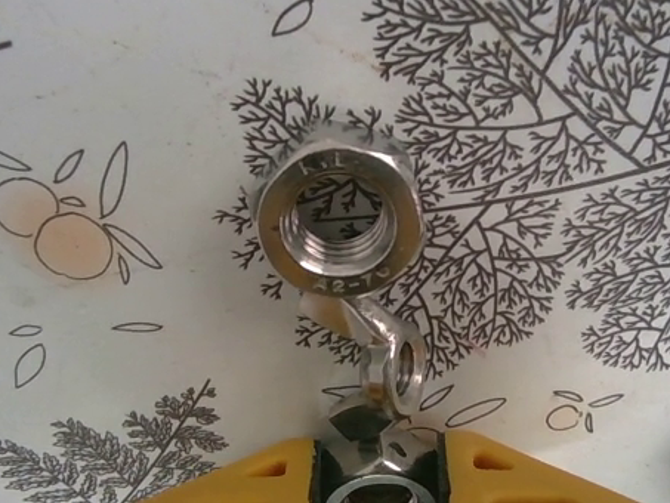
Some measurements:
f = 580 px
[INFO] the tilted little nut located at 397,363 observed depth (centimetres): 8.1
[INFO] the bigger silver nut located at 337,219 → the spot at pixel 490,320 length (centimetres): 2.7
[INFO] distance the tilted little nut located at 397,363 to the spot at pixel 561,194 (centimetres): 3.2
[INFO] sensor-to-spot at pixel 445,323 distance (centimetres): 8.3
